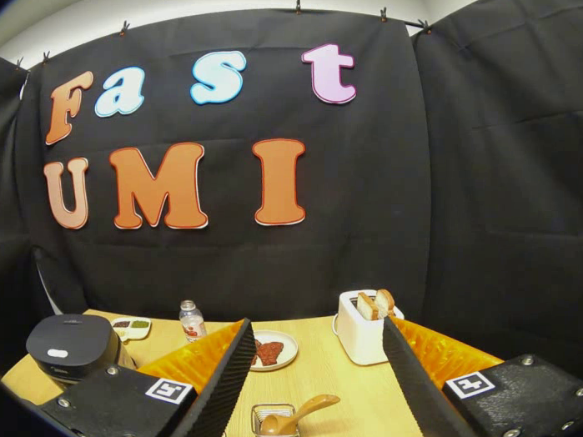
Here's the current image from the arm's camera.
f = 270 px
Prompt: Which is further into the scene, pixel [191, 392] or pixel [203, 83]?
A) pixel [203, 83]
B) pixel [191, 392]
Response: A

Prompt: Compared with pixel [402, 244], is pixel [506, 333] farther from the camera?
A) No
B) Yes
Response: A

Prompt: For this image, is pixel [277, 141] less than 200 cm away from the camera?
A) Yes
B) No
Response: A

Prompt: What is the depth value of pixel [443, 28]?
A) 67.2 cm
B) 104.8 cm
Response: A

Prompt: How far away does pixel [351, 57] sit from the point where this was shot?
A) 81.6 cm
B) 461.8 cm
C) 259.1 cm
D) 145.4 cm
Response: A

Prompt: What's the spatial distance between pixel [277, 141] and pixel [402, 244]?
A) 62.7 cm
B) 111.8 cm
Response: A

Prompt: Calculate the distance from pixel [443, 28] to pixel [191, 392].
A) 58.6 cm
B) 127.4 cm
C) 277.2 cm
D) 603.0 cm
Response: B

